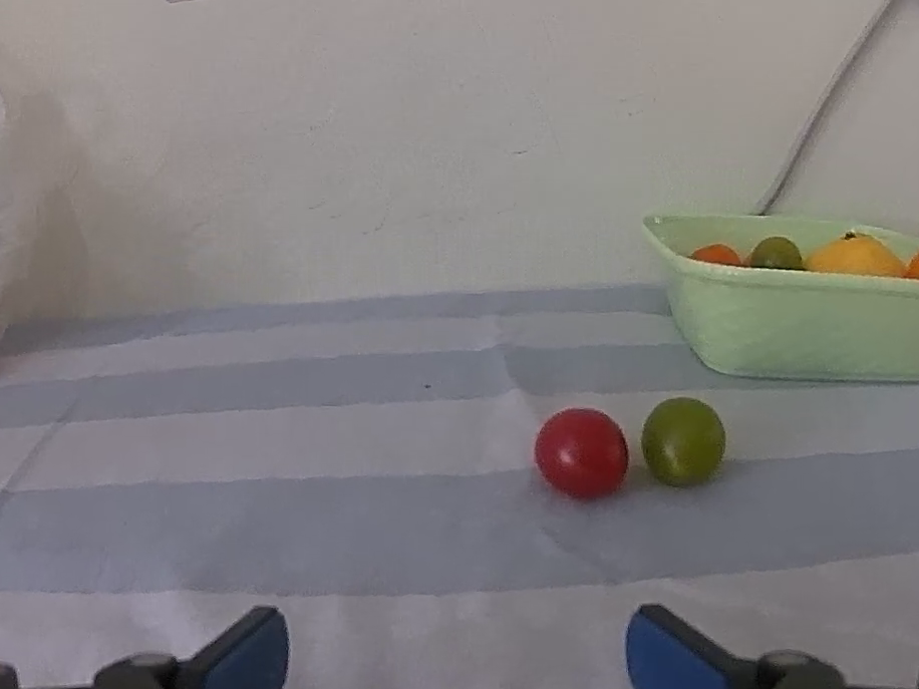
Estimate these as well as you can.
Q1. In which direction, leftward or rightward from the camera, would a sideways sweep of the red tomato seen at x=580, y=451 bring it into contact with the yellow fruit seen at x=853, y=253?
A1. rightward

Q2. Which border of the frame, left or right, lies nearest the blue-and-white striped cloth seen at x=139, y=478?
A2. left

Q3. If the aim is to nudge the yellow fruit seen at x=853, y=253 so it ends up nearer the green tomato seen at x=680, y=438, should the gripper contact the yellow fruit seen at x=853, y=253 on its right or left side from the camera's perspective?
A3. right

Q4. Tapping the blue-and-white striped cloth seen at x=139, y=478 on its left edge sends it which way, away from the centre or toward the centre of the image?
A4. toward the centre

